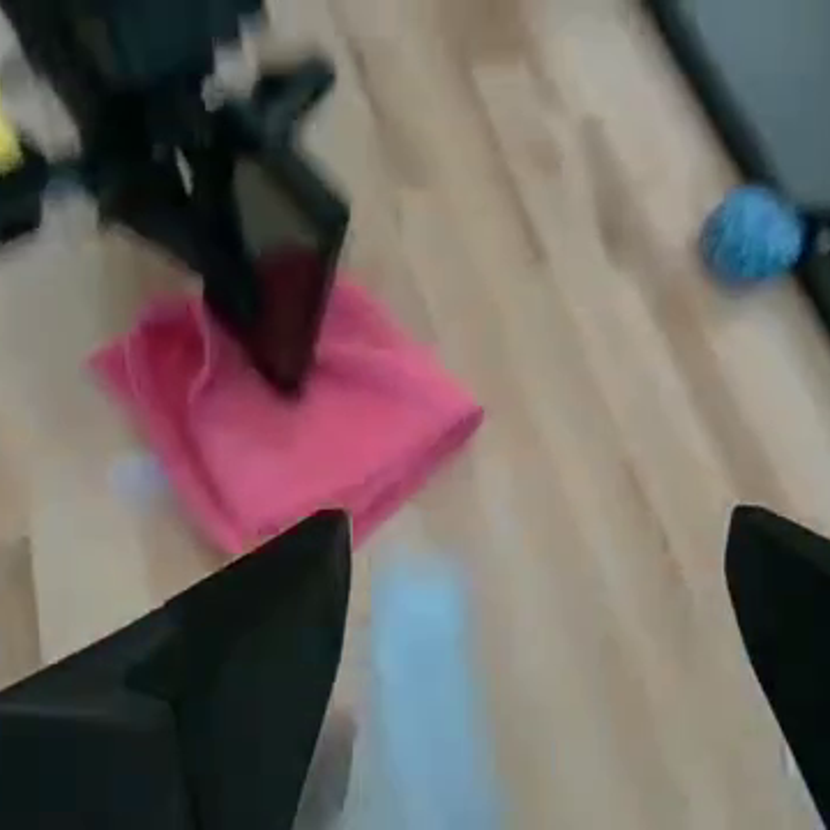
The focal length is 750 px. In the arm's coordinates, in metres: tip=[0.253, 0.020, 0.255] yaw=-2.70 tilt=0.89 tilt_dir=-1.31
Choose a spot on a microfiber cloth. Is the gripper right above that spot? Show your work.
Microfiber cloth: pixel (268, 457)
Going straight down, the gripper lands at: (367, 739)
Error right in the image ≈ -0.061 m
Error up in the image ≈ 0.126 m
Image right, in the arm's axes = (cos(yaw), sin(yaw)) = (cos(-2.70), sin(-2.70)) = (-0.904, -0.427)
Image up, in the arm's axes = (-sin(yaw), cos(yaw)) = (0.427, -0.904)
Move = error right · image right + error up · image up = -0.061 · (-0.904, -0.427) + 0.126 · (0.427, -0.904) = (0.109, -0.088) m
Target = tip + move = (0.253, 0.020) + (0.109, -0.088) = (0.362, -0.068) m
Distance to move = √(0.109² + (-0.088)²) = 0.140 m
Lined up (within 0.02 m)? 0.140 ≥ 0.02, so no
